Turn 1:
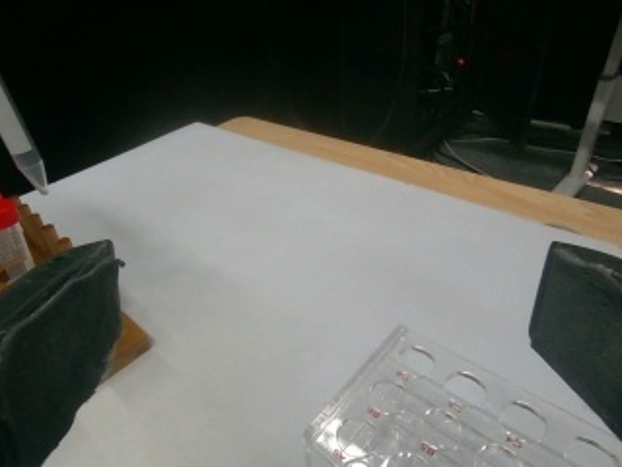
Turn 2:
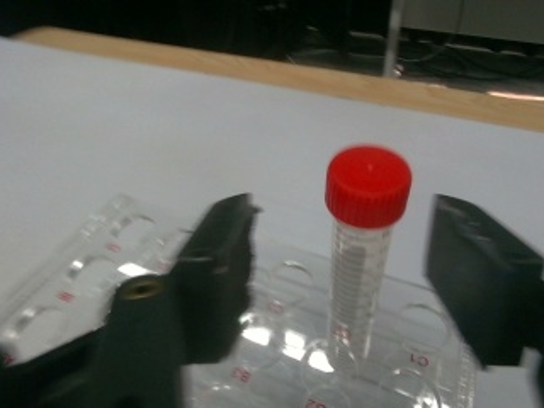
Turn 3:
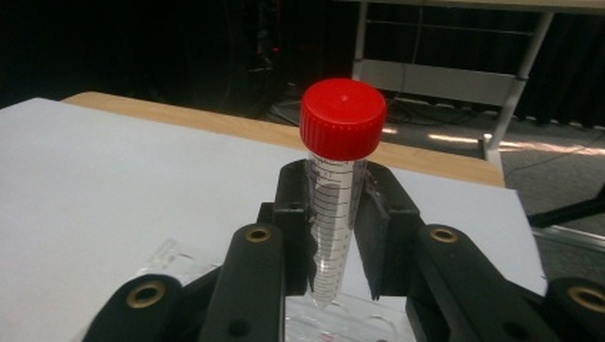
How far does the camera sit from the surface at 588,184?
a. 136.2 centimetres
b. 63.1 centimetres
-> a
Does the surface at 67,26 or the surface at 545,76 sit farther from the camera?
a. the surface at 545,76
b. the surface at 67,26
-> a
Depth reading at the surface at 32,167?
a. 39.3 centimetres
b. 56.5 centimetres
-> a
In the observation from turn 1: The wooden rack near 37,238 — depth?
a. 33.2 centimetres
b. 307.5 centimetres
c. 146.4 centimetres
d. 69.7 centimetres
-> a
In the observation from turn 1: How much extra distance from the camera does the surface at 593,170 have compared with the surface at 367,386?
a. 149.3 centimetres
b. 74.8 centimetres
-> a
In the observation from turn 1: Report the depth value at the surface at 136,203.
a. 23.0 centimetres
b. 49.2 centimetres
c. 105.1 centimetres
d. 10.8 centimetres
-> b
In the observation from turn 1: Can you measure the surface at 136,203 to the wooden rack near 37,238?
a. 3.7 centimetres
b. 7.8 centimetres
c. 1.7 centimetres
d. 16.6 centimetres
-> d
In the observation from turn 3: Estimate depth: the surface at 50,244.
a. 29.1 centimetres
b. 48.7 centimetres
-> a
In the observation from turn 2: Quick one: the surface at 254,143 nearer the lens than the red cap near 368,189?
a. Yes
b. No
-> b
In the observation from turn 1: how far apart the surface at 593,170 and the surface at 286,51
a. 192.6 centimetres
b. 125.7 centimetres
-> b
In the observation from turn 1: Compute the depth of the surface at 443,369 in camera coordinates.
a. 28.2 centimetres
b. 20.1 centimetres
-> b
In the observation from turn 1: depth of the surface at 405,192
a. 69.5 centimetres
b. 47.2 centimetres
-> b
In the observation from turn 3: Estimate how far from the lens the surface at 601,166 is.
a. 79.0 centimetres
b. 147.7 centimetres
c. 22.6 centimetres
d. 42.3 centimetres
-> b
